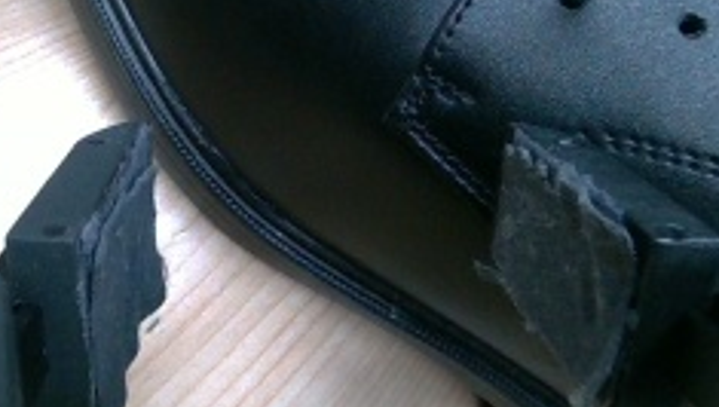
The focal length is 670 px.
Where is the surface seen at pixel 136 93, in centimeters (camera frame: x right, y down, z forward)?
(-4.8, -2.4, 13.8)

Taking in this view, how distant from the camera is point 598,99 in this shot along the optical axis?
0.317 feet

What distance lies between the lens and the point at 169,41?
0.14m

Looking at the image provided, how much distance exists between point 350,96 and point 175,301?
0.07m

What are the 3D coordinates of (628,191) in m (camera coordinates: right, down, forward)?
(0.031, -0.002, 0.084)

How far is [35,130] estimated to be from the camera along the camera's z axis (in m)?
0.14

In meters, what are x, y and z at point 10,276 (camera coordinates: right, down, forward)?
(-0.039, 0.008, 0.070)

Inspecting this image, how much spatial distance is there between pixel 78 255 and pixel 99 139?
1.20 inches

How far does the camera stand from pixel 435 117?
0.333ft

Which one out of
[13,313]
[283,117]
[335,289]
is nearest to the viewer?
[13,313]

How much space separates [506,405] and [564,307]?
59mm

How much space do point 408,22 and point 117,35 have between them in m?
0.07

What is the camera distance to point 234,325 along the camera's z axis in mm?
149

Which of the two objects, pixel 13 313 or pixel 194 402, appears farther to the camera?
pixel 194 402

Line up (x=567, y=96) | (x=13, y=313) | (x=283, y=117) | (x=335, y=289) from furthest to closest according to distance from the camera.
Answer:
(x=335, y=289) > (x=283, y=117) > (x=567, y=96) > (x=13, y=313)

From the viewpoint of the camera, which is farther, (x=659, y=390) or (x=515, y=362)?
(x=515, y=362)

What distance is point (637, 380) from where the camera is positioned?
0.08 m

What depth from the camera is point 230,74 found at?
0.13 meters

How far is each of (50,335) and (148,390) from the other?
70mm

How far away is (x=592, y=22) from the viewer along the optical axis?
0.10 m

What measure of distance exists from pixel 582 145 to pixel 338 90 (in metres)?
0.04

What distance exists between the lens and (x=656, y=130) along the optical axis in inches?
3.75

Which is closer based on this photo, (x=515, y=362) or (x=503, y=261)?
(x=503, y=261)
